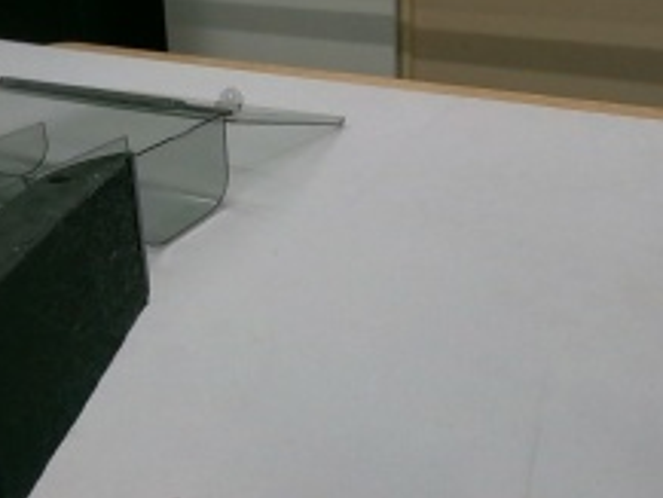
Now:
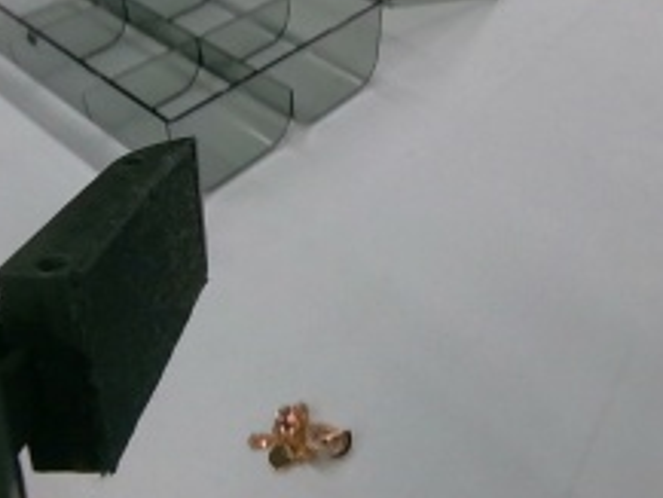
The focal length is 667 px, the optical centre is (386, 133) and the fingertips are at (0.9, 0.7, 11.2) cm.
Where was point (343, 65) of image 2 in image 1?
[192, 192]
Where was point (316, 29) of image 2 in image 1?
[156, 139]
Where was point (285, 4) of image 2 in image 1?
[123, 142]
